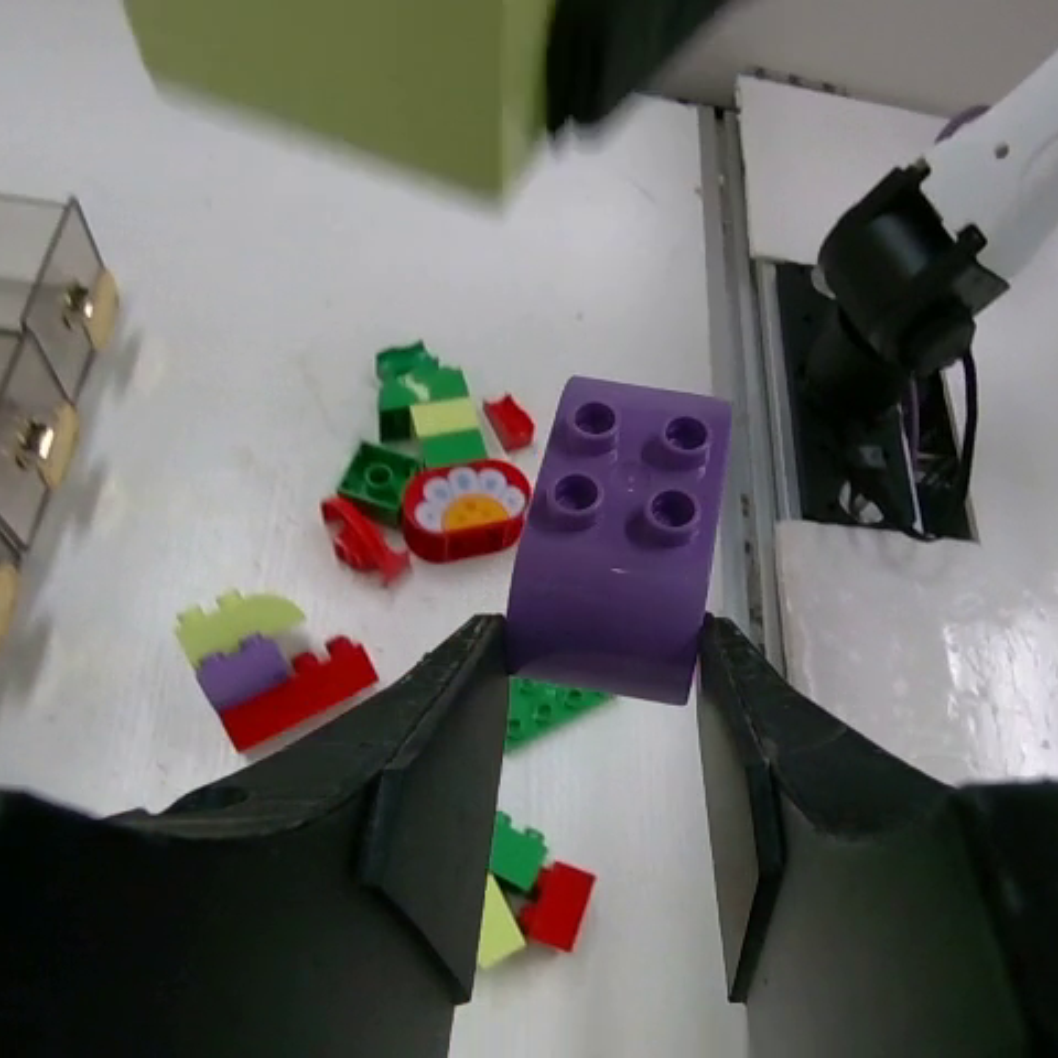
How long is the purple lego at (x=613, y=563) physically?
0.056 m
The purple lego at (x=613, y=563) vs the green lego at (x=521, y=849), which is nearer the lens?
the purple lego
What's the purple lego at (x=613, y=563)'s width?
0.032 m
